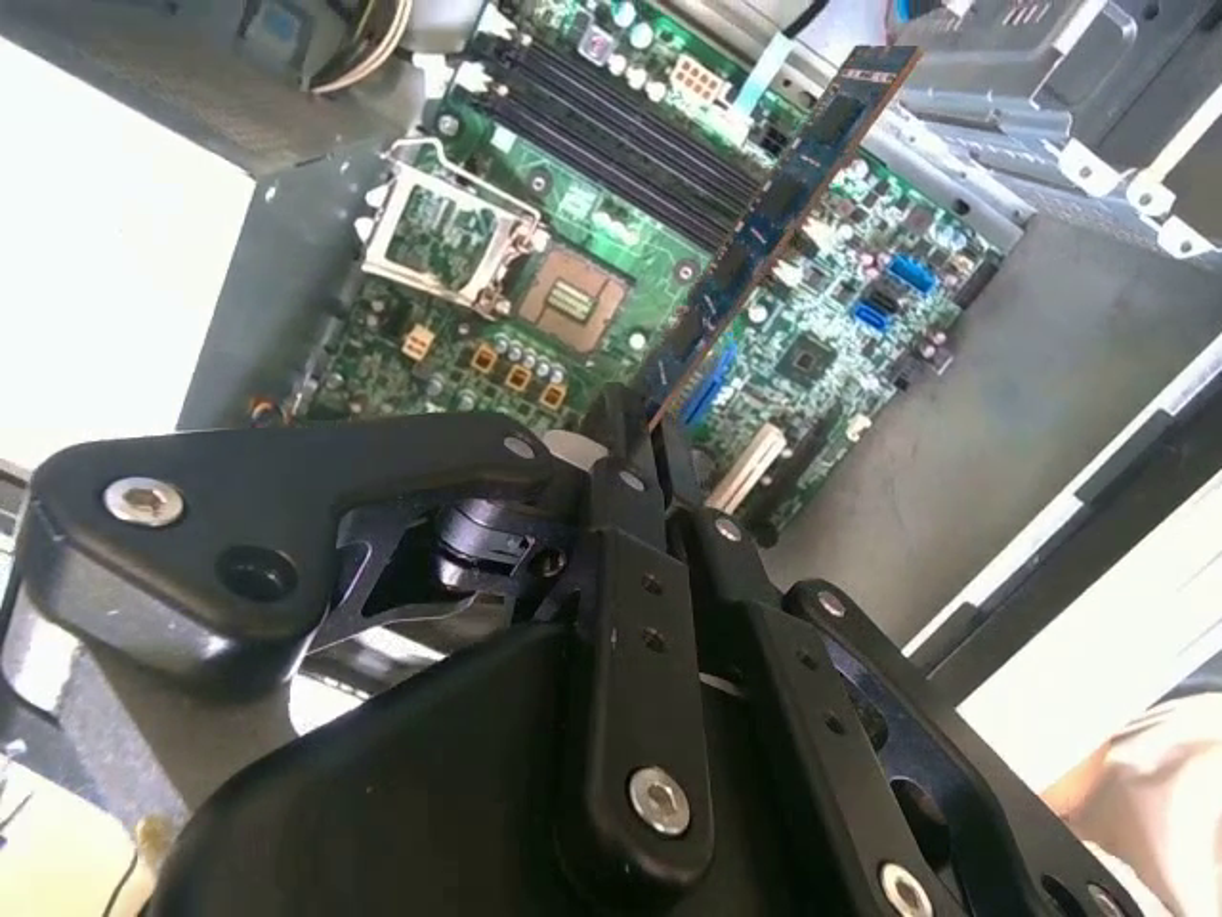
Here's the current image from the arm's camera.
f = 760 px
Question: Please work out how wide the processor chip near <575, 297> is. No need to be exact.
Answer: 0.04 meters.

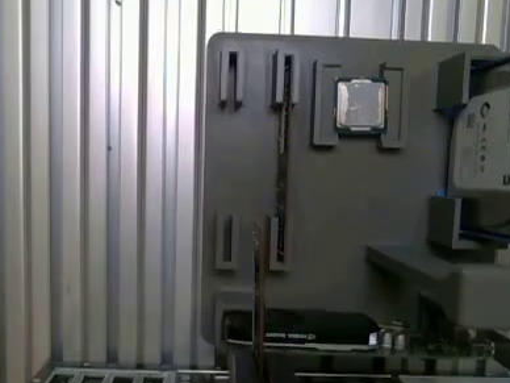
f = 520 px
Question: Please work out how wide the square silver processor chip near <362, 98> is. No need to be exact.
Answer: 0.03 meters.

